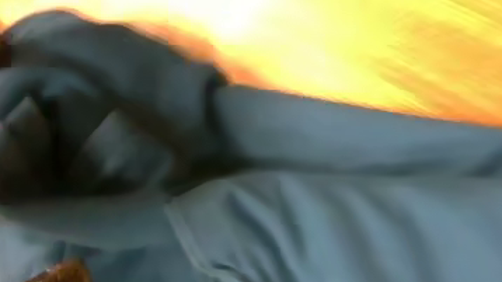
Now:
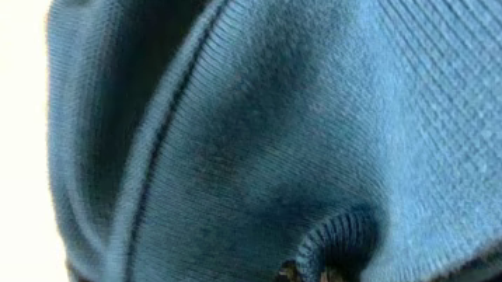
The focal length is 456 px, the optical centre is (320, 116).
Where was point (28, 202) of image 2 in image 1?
out of view
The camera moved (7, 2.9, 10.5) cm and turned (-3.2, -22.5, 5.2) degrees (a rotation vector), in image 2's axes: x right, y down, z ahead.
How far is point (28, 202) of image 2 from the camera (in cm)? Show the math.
Same point in image 1: out of view, so can't triangulate
Depth by eye ≈ 34.4 cm
